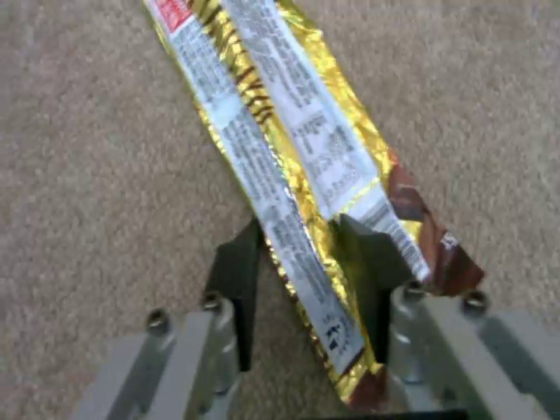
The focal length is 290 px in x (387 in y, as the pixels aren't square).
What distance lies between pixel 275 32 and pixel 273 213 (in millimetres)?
73

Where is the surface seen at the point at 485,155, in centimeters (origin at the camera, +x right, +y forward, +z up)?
(10.2, 14.2, 1.9)

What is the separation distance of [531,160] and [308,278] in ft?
0.408

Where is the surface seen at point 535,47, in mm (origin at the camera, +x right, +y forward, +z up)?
(144, 161, 67)

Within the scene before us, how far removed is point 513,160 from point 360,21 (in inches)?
3.69

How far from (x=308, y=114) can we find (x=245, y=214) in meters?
0.047

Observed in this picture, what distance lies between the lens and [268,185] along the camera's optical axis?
12.6 centimetres

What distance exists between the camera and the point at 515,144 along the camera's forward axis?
145 millimetres

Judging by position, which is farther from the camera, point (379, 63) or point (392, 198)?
point (379, 63)

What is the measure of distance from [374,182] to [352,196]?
0.035ft

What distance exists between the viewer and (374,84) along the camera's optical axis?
149 millimetres

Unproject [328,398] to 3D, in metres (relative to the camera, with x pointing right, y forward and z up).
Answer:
(0.021, 0.124, -0.062)

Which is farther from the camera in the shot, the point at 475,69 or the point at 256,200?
the point at 475,69

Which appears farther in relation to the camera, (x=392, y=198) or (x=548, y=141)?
(x=548, y=141)

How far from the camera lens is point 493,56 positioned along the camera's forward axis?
15.7 cm

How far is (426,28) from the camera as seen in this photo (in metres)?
0.158

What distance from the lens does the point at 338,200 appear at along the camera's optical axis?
12.3cm

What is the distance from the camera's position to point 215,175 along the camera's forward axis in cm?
13.7

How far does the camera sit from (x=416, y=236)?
119 mm

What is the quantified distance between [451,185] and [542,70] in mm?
82

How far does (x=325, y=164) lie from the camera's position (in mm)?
132
